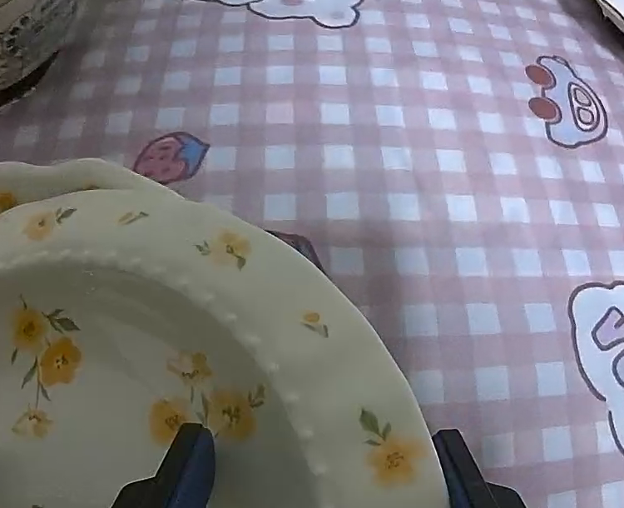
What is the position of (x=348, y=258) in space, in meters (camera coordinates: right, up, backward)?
(0.013, -0.002, -0.188)

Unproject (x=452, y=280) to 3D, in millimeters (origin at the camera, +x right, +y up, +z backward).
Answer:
(52, -9, -186)

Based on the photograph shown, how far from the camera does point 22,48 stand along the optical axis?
0.597ft

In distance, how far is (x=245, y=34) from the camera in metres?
0.244

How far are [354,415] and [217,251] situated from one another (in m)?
0.053

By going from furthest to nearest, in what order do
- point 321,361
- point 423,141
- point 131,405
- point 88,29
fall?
point 88,29 > point 423,141 > point 131,405 > point 321,361

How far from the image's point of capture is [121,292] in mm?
130

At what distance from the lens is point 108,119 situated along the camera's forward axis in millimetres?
217

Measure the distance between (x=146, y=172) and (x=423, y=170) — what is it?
0.376 ft

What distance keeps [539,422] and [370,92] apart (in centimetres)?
15.8

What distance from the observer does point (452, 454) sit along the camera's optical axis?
0.321 ft

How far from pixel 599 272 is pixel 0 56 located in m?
0.266

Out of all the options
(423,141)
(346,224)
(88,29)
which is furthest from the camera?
(88,29)

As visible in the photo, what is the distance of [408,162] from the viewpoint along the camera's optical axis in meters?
0.210

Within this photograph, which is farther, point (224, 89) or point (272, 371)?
point (224, 89)

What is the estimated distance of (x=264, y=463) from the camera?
107 millimetres

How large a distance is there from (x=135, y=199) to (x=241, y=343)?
0.174 ft

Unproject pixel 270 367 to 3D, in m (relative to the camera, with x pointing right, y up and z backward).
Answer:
(-0.009, -0.025, -0.110)

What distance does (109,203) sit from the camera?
136mm

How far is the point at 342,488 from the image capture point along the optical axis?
9.3 centimetres

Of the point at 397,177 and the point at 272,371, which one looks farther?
the point at 397,177

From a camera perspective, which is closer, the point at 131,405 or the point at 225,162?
the point at 131,405
